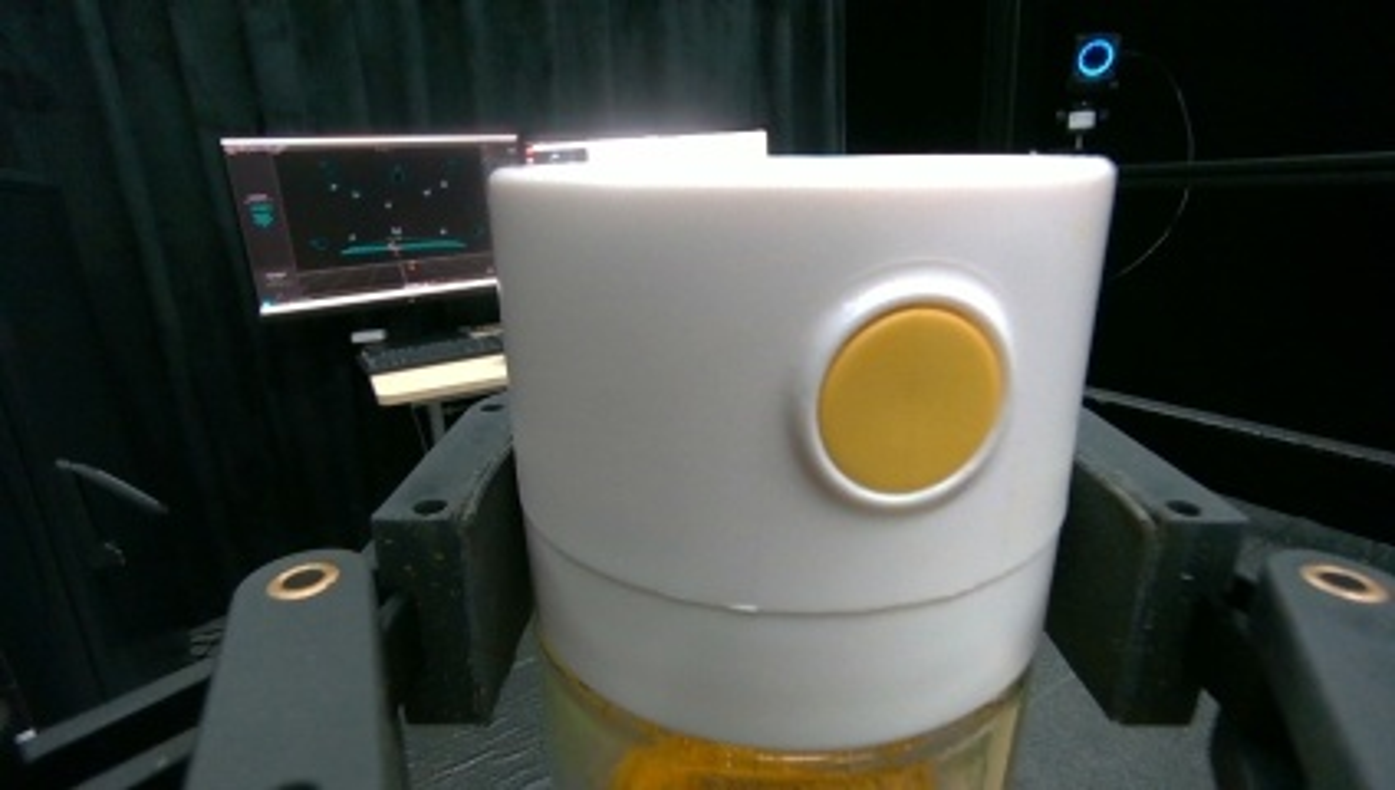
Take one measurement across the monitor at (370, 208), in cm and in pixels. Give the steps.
True size ~ 33.2 cm
Endpoints: (369, 136), (373, 304)
Size in the image = sqrt((373 - 369)**2 + (304 - 136)**2) = 168 px
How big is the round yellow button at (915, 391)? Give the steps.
True size ~ 1.4 cm
Endpoints: (839, 468), (979, 328)
Size in the image = sqrt((979 - 839)**2 + (468 - 328)**2) = 198 px
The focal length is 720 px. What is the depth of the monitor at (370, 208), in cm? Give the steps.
Depth = focal length * true size / size in the image = 720 * 33.2 / 168 = 142.3 cm
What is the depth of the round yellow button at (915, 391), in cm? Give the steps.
Depth = focal length * true size / size in the image = 720 * 1.4 / 198 = 5.1 cm
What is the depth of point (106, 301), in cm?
143.7
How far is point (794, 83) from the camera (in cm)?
200.1
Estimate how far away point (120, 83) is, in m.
1.374
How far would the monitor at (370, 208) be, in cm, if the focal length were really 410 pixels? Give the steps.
Depth = focal length * true size / size in the image = 410 * 33.2 / 168 = 81.0 cm
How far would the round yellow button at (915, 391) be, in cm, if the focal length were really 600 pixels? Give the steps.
Depth = focal length * true size / size in the image = 600 * 1.4 / 198 = 4.2 cm
